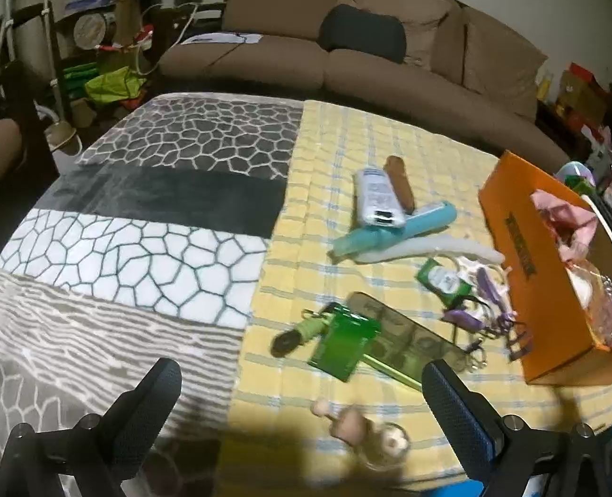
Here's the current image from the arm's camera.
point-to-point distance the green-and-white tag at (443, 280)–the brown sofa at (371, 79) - 86.7 cm.
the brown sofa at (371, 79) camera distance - 86.4 cm.
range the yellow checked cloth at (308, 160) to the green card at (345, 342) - 25.4 cm.
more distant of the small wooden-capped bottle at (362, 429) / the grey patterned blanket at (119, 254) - The grey patterned blanket.
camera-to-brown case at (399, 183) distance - 31.8 cm.
